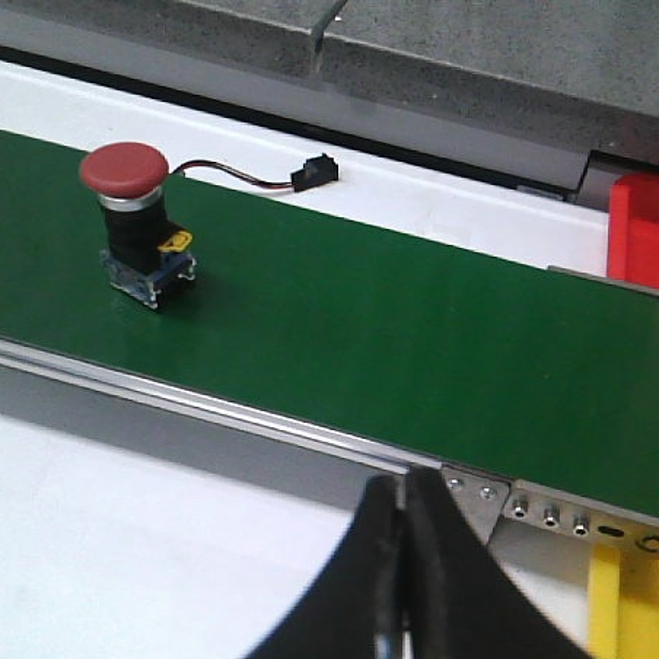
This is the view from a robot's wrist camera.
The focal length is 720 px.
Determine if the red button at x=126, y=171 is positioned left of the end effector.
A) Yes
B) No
A)
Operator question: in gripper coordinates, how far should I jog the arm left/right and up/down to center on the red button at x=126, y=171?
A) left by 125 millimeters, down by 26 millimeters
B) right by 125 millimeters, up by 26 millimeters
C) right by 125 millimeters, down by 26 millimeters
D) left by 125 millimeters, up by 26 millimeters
D)
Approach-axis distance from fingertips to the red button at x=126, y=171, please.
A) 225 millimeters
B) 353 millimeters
A)
